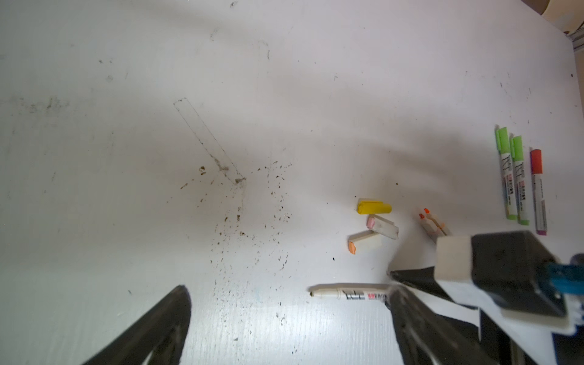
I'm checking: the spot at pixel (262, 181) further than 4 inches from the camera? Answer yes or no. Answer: Yes.
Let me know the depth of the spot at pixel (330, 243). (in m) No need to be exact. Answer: Approximately 0.21 meters.
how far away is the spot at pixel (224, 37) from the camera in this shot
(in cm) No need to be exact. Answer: Approximately 20 centimeters.
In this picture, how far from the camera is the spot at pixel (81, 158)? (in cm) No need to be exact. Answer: Approximately 15 centimeters.
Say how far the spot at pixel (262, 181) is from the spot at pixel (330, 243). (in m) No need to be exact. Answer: Approximately 0.09 meters.
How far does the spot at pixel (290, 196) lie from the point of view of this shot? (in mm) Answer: Approximately 204 millimeters.
